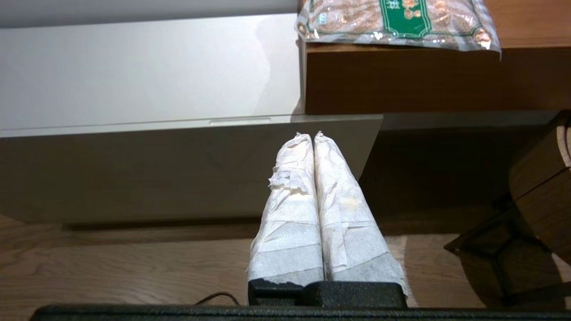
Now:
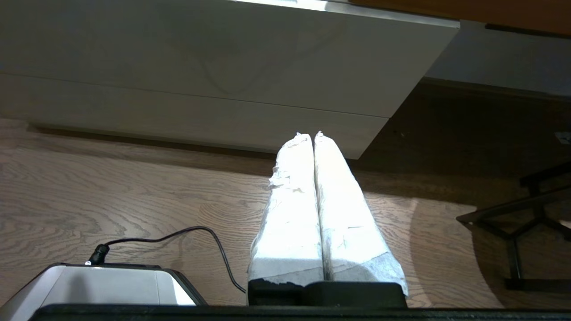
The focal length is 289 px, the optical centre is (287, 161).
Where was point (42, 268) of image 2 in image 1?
out of view
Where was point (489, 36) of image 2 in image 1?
hidden
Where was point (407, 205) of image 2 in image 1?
[399, 243]
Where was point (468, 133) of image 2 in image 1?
[438, 170]
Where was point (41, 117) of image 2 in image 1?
[77, 218]
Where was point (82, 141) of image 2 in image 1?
[109, 233]
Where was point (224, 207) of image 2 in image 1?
[239, 271]
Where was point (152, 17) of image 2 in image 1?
[173, 142]
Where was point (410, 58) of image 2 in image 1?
[358, 139]
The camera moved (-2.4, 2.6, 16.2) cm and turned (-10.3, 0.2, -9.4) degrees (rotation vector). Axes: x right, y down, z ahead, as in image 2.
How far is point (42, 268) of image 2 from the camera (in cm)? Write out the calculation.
Match in image 1: out of view, so can't triangulate
Depth by eye ≈ 79.5 cm
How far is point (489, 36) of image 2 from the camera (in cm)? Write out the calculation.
Match in image 1: hidden, so can't triangulate
Depth by eye ≈ 83.6 cm
